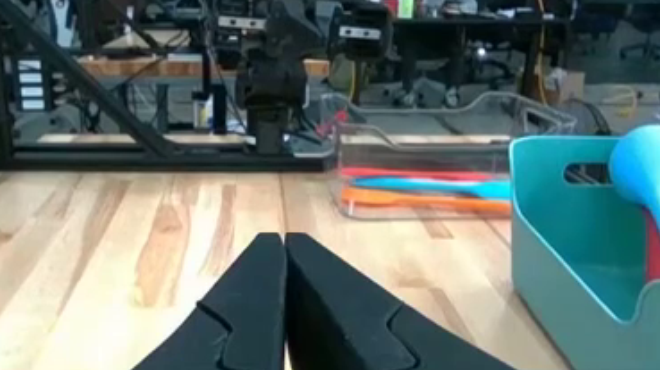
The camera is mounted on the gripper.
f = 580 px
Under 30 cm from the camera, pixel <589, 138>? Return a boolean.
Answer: false
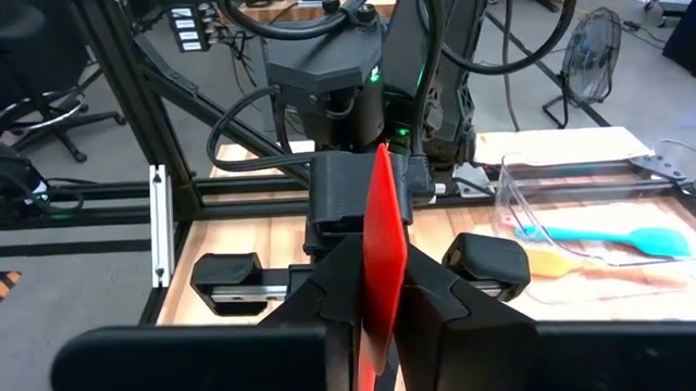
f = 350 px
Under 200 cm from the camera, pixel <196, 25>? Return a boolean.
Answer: true
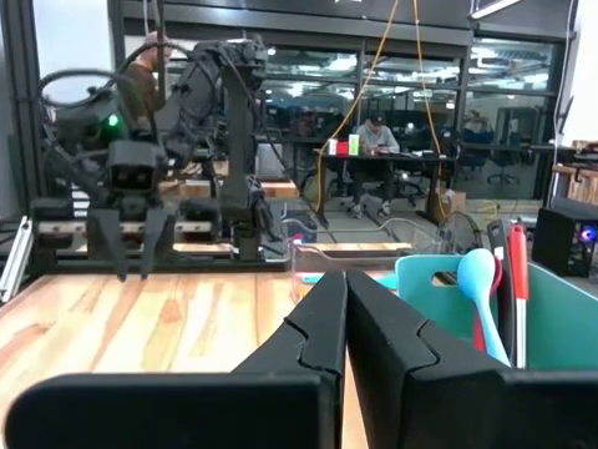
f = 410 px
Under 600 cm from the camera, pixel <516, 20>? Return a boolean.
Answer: true
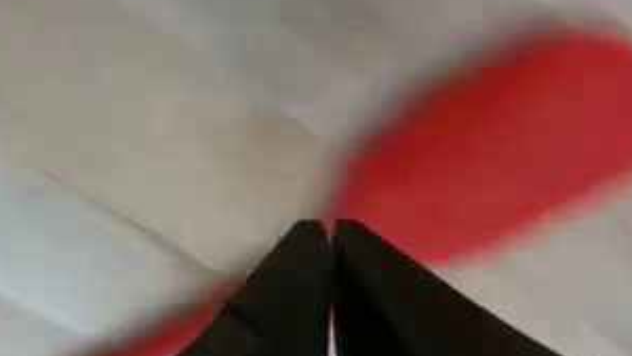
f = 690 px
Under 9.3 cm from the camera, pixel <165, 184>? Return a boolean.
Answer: false
